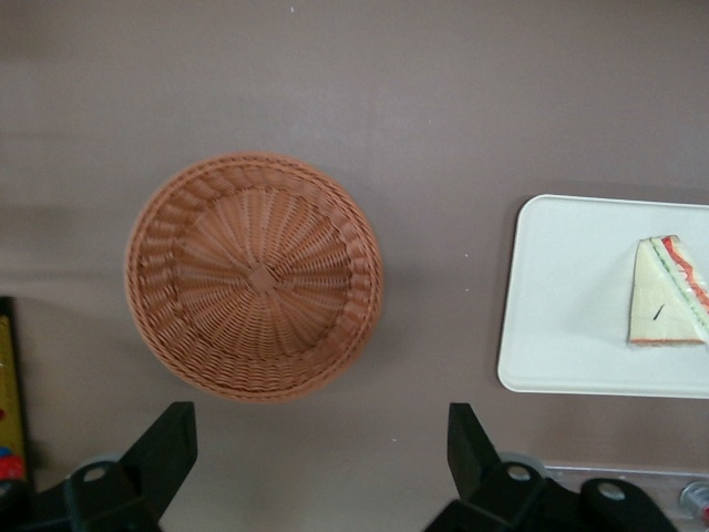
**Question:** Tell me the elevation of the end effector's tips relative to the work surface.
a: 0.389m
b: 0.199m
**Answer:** a

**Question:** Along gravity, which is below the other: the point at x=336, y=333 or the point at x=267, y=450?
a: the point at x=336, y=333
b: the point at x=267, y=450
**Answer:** b

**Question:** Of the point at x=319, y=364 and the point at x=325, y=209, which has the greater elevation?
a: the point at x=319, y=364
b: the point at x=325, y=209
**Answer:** a

